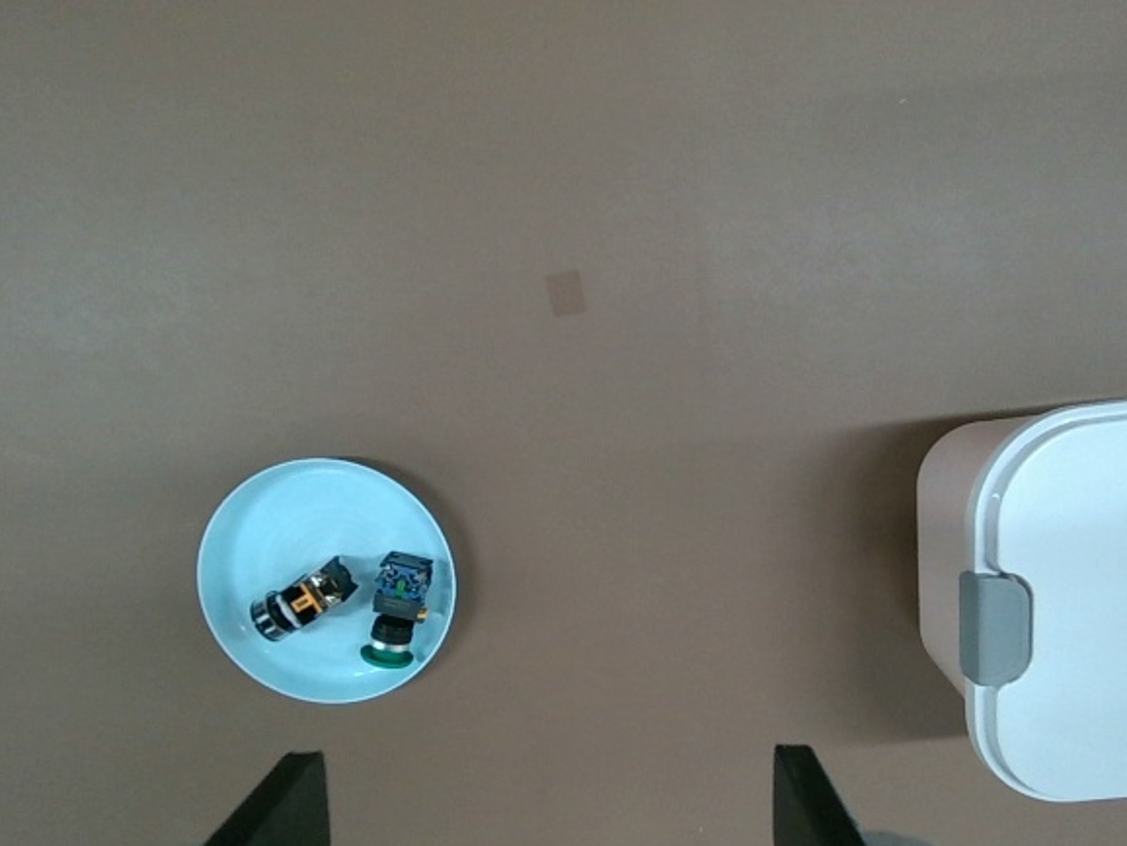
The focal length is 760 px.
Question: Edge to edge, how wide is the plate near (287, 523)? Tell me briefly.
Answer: Around 18 cm across.

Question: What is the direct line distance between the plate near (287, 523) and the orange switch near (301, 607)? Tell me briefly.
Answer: It's about 6 cm.

